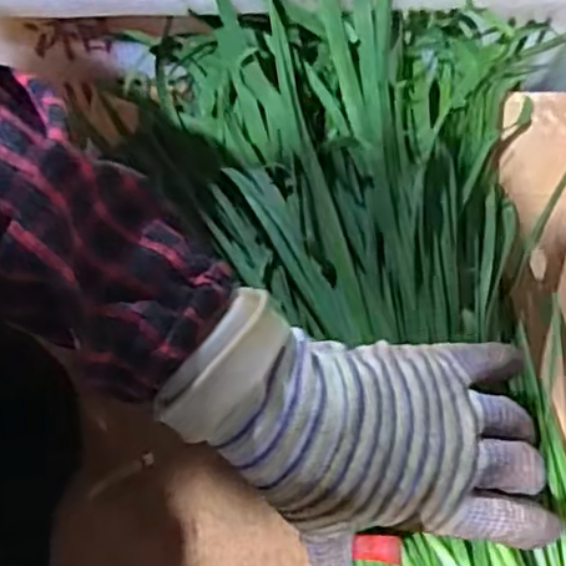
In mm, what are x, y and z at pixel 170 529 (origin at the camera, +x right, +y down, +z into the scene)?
(-60, 132, 401)

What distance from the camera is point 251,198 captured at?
42.4 cm

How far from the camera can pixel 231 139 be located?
0.461 metres

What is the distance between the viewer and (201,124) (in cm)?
46.5

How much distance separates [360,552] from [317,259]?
0.148 m

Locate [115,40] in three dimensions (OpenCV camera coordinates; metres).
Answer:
(-0.098, -0.140, 0.469)

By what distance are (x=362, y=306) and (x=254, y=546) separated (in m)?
0.139

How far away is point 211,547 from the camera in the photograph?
397mm

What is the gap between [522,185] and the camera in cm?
46.7

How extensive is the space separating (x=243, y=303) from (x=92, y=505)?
16.6cm

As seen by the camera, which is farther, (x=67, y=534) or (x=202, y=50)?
(x=202, y=50)

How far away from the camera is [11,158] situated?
28.9 centimetres

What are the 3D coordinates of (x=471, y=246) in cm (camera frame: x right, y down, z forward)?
(10.0, -1.9, 40.9)

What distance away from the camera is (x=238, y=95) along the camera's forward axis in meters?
0.454

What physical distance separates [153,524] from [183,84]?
0.876ft

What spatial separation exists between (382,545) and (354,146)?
20.3 centimetres

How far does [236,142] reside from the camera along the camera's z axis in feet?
1.511

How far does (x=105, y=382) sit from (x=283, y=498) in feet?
0.293

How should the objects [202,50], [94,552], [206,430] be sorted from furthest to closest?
[202,50]
[94,552]
[206,430]

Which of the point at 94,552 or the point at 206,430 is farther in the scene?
the point at 94,552

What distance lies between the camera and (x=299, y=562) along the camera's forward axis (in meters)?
0.391

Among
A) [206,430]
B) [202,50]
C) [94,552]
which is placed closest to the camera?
[206,430]
